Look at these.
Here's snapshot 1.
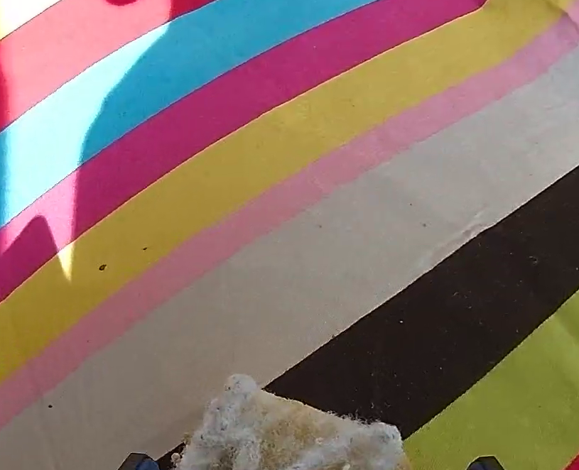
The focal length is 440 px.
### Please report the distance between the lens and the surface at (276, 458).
100 millimeters.

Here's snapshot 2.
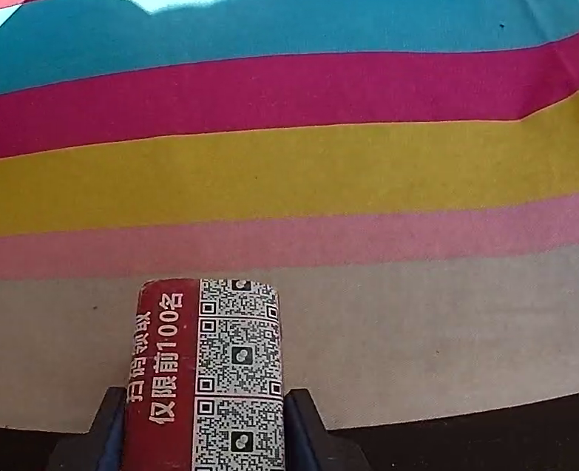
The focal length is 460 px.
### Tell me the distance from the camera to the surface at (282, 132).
190 millimeters.

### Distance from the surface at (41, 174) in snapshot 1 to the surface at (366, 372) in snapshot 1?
208 millimeters.

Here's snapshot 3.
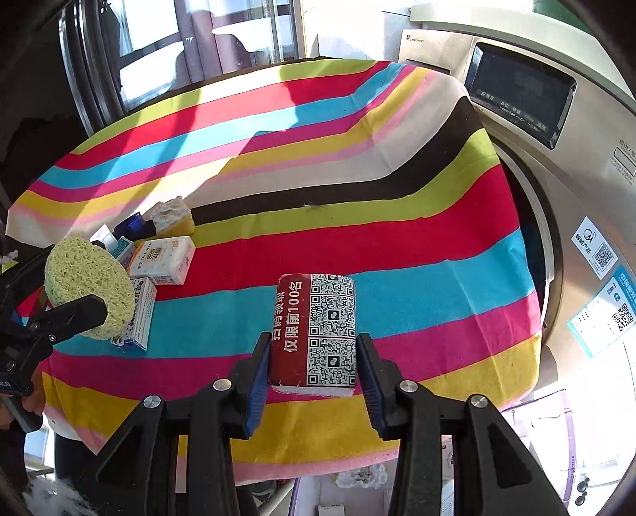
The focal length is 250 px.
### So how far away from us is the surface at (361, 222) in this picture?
258 millimeters.

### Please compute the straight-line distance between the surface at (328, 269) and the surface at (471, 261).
148 millimeters.

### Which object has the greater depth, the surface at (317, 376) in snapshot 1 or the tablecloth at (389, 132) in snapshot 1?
The tablecloth at (389, 132) in snapshot 1.

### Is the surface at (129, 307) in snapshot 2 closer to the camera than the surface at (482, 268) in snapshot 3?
Yes.

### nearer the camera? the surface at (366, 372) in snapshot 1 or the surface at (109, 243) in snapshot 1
The surface at (366, 372) in snapshot 1.

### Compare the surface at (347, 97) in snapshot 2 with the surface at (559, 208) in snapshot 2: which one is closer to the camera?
The surface at (559, 208) in snapshot 2.

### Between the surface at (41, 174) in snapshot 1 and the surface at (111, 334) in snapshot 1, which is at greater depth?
The surface at (41, 174) in snapshot 1.

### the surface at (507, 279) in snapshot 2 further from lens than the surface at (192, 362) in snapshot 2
Yes.

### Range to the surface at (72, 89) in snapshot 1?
239 millimeters.

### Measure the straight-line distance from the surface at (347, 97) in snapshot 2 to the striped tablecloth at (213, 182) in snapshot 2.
73 millimeters.

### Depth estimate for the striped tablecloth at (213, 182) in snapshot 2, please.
177 millimeters.

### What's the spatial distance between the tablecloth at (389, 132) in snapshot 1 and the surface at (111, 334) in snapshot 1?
161 millimeters.

